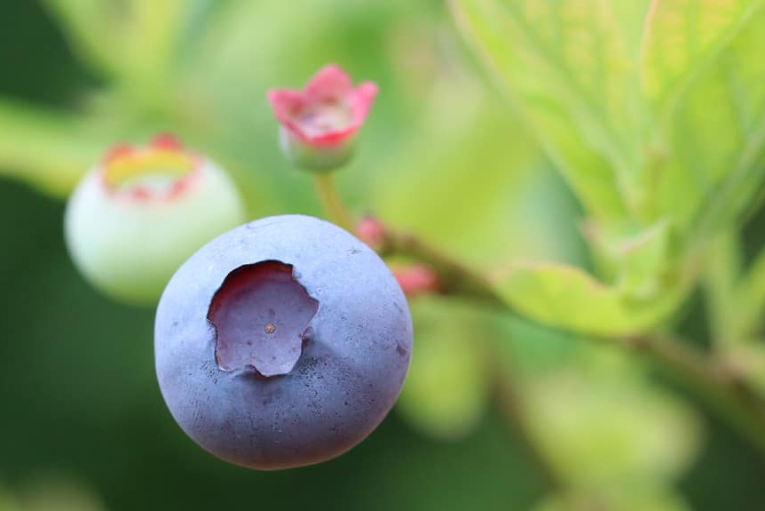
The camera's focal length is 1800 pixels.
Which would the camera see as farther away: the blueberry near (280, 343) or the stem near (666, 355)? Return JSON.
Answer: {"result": "stem"}
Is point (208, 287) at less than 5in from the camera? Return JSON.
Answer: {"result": true}
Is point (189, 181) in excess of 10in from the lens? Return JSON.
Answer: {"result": false}
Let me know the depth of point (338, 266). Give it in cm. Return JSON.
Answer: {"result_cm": 9}
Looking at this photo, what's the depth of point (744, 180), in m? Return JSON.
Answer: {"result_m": 0.11}
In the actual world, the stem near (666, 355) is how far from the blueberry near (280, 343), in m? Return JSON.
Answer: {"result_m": 0.03}
